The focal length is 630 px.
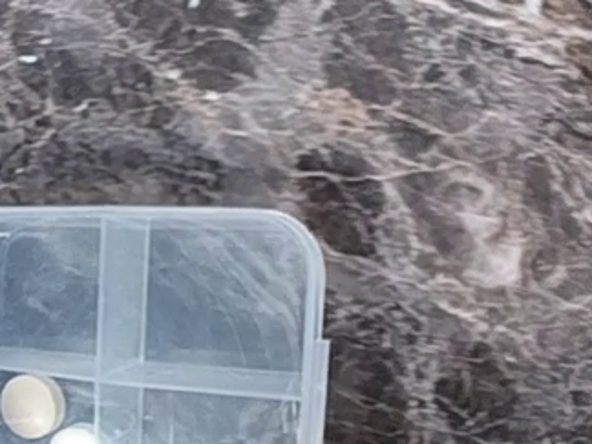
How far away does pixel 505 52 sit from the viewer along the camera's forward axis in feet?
0.346

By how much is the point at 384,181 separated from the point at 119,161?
0.048 meters

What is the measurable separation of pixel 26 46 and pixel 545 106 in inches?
3.92

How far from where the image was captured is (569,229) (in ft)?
0.335

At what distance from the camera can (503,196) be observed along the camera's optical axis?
0.104 meters

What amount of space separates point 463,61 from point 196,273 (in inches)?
2.32

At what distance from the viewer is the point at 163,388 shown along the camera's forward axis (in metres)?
0.098

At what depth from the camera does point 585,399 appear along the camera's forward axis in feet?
0.325

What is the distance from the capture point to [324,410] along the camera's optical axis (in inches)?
4.08

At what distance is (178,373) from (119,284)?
0.017 metres

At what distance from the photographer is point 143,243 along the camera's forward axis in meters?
0.098

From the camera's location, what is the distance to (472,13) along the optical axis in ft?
0.350

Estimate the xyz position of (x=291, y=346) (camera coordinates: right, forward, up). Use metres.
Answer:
(-0.001, 0.093, -0.019)

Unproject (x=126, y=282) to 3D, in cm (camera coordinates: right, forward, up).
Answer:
(-2.7, 9.8, -1.0)

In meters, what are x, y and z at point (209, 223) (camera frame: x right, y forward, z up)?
(-0.013, 0.096, 0.000)

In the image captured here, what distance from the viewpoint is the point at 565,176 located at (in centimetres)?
10.3

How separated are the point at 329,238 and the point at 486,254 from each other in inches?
1.06

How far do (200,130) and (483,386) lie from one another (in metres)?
0.066
